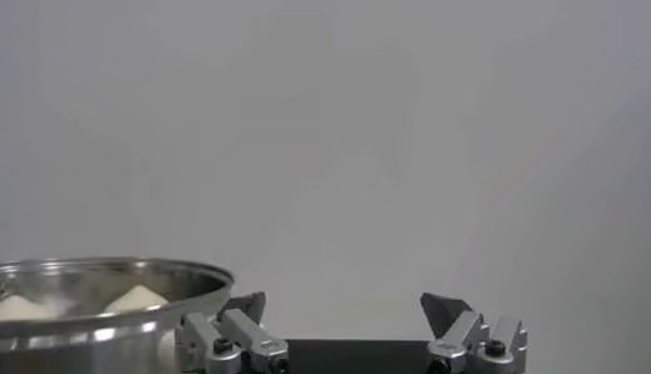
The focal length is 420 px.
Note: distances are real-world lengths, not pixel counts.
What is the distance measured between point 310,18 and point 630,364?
2.086ft

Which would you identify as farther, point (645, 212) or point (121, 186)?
point (121, 186)

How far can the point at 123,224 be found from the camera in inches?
27.04

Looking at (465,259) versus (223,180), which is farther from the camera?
(223,180)

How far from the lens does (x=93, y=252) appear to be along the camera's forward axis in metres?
0.70

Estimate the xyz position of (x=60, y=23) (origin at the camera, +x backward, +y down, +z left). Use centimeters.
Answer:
(-71.7, -27.8, 45.1)

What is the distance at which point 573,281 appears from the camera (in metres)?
0.54

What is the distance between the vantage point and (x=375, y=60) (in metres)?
0.60

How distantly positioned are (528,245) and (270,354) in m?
0.50

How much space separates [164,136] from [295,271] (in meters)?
0.30

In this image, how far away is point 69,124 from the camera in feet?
2.35

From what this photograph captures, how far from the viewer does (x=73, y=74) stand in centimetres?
71.7

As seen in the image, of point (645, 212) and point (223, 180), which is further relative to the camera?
point (223, 180)

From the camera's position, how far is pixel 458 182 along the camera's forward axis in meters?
0.57

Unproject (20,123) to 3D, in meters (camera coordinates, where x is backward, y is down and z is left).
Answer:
(-0.740, -0.112, 0.542)

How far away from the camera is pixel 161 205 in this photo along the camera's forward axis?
0.67 meters

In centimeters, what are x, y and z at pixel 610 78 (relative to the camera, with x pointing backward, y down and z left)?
(-53.3, -13.8, -36.3)

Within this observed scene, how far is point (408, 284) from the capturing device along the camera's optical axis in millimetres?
580

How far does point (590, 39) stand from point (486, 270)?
32.6 cm

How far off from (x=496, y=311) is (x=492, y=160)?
20.6 centimetres

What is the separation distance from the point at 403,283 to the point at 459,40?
1.120ft
